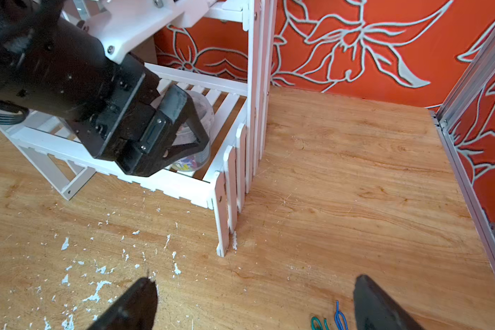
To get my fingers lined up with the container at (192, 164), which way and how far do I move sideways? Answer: Left 71 mm
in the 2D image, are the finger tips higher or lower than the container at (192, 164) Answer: Lower
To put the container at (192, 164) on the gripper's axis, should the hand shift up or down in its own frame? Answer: Down
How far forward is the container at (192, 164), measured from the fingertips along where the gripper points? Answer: Roughly 177 mm
